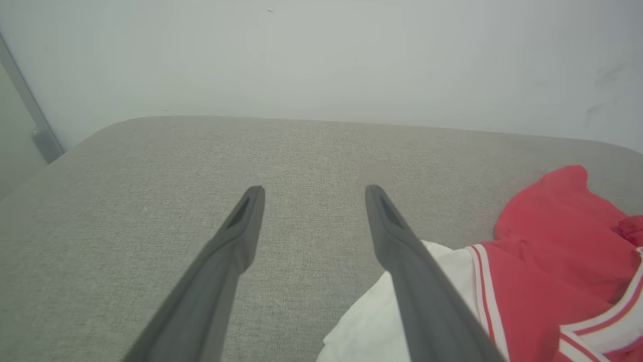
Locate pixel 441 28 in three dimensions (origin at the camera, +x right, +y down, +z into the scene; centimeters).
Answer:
(25.5, -32.4, 52.2)

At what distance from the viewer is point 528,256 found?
0.217m

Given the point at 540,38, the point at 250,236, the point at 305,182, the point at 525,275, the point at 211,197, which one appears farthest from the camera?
the point at 540,38

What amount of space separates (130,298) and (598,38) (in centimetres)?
95.2

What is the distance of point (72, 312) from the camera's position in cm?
18.2

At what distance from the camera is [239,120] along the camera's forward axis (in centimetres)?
45.4

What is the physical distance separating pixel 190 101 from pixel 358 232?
0.558m

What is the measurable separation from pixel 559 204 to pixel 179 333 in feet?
1.206

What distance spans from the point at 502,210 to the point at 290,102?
48.9 centimetres

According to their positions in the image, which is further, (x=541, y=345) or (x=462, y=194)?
(x=462, y=194)

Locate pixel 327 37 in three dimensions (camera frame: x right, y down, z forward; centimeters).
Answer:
(1.3, -30.6, 53.1)

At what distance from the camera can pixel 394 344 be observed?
18.3 cm

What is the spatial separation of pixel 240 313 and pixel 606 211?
415 millimetres

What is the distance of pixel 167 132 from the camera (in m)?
0.401

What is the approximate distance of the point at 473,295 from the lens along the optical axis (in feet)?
0.658

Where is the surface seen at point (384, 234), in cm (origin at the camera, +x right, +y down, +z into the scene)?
(2.0, 1.7, 8.0)

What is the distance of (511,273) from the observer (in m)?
0.204

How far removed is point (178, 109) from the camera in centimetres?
62.1

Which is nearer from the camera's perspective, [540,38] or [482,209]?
[482,209]

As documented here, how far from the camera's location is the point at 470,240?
0.251 meters

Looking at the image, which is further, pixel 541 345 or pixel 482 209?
pixel 482 209

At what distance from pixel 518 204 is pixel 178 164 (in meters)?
0.410

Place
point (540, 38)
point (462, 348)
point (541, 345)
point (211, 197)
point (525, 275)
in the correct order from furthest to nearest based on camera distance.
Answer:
1. point (540, 38)
2. point (211, 197)
3. point (525, 275)
4. point (541, 345)
5. point (462, 348)
